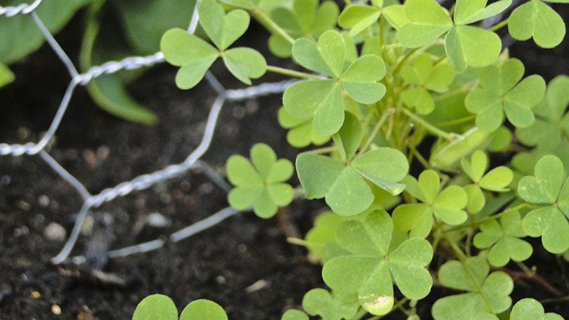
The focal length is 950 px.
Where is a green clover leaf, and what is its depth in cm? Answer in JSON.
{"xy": [351, 178], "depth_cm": 17.5}
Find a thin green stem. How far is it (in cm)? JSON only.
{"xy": [493, 217], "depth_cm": 18.6}
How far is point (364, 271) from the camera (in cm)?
17.3
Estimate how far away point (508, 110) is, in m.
0.192
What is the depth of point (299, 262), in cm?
23.2
